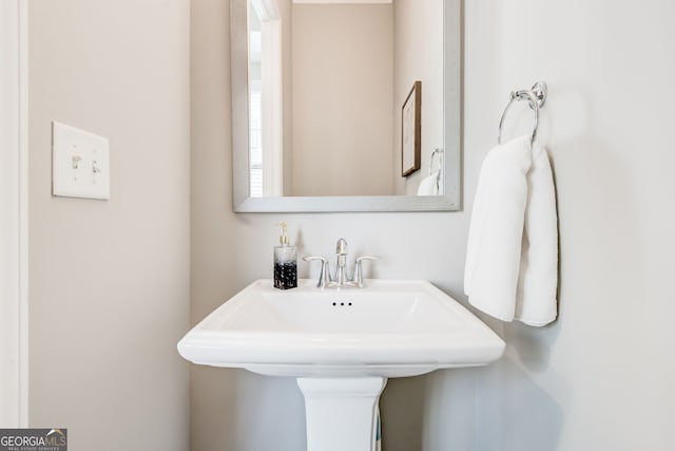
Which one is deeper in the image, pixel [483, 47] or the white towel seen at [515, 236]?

pixel [483, 47]

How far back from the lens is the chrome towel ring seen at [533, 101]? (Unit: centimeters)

roughly 74.1 centimeters

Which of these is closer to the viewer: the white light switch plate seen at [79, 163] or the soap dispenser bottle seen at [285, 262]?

the white light switch plate

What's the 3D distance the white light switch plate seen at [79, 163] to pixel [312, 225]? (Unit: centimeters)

roughly 54.2 centimeters

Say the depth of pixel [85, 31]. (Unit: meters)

roughly 0.669 meters

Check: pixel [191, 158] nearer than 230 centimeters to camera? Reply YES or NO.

YES

